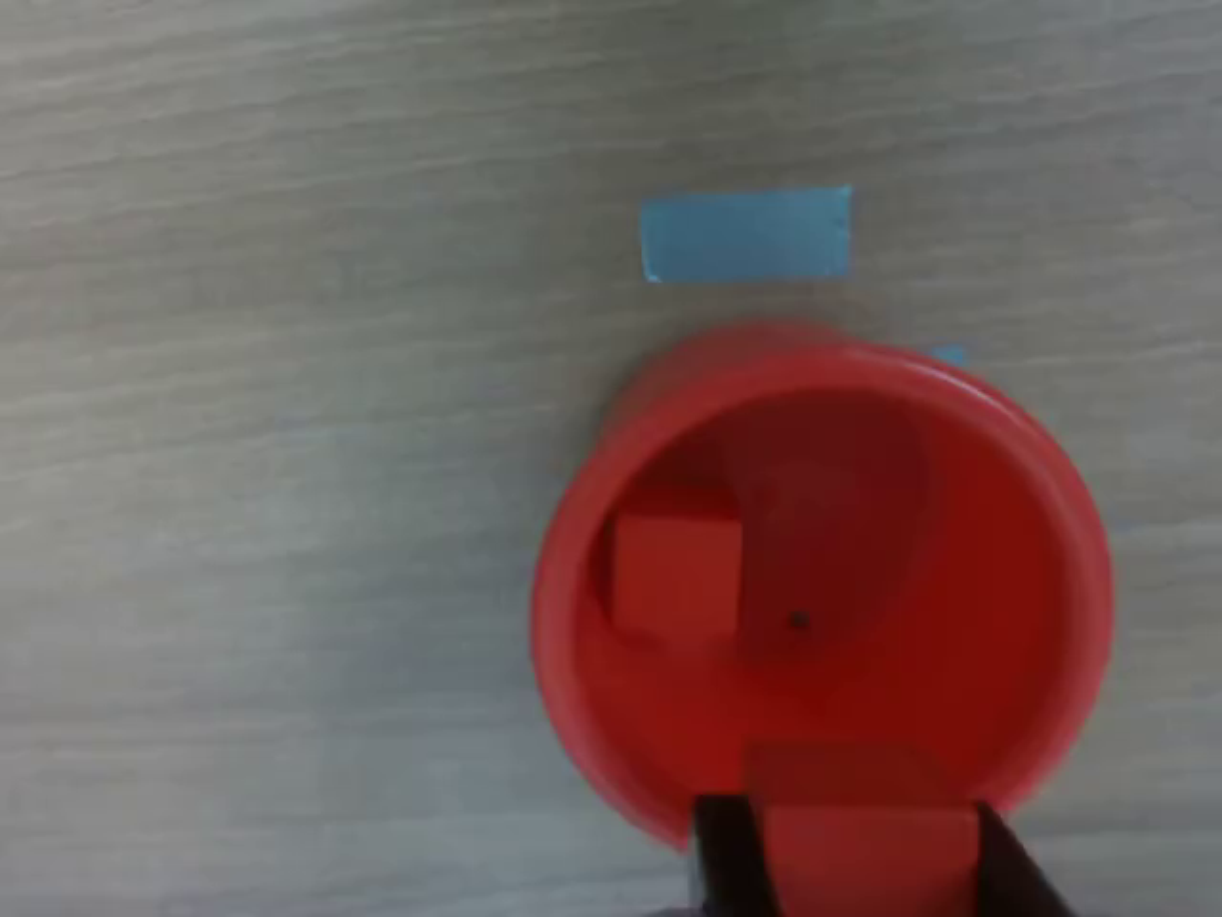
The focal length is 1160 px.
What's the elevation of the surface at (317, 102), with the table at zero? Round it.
0 cm.

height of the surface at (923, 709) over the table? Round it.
4 cm.

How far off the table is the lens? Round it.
25 cm.

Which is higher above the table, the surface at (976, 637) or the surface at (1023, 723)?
The surface at (1023, 723).

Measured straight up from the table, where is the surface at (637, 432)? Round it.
7 cm.

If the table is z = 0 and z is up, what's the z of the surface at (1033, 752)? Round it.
7 cm.

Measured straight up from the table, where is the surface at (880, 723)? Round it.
4 cm.

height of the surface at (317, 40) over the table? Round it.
0 cm.

